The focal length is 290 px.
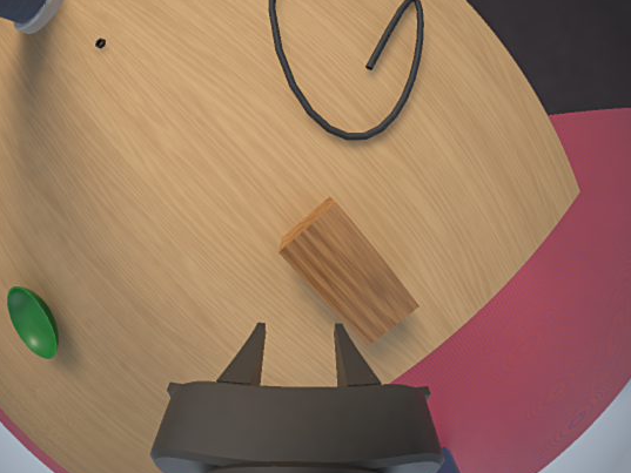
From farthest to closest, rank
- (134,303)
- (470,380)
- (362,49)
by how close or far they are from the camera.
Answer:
(470,380), (134,303), (362,49)

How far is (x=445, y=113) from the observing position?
211mm

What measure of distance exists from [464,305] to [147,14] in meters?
0.410

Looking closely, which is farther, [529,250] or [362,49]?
[529,250]

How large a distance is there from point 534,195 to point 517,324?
138.8 cm

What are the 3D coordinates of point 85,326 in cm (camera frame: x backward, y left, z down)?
(-23.9, 25.9, 10.3)

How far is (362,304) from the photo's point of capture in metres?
0.200

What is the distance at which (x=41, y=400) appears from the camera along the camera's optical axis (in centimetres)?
27.1

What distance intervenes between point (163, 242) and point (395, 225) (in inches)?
7.75

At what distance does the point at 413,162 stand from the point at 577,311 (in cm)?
196.8

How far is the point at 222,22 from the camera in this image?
0.183 meters

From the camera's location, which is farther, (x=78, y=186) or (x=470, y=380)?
(x=470, y=380)

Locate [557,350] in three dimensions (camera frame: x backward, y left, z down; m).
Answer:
(-1.303, -1.599, 0.720)

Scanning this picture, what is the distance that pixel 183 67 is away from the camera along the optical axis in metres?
0.190

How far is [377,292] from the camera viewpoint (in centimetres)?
19.8

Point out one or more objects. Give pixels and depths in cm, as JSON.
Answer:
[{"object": "nut", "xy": [100, 41], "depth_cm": 17.2}, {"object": "block", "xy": [347, 271], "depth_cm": 19.3}, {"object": "bowl", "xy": [33, 322], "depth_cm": 23.1}]

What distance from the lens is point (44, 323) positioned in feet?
0.760

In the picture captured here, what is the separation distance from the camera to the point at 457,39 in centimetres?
19.5
